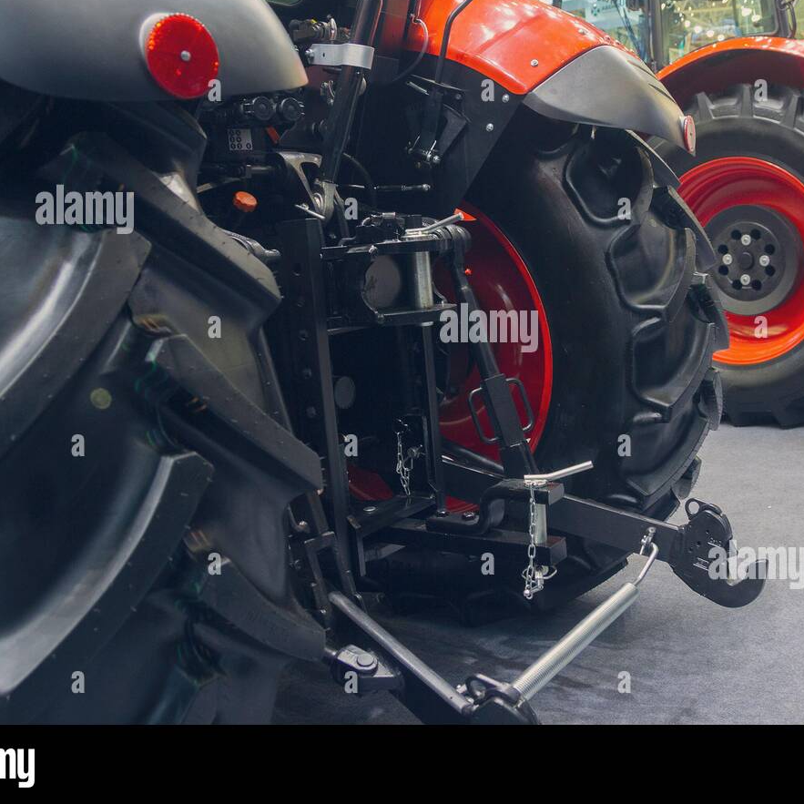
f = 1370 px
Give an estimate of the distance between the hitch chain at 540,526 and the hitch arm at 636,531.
Straight line: 1 foot.

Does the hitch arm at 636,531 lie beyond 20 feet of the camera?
no

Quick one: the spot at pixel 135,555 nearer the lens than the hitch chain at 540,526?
yes

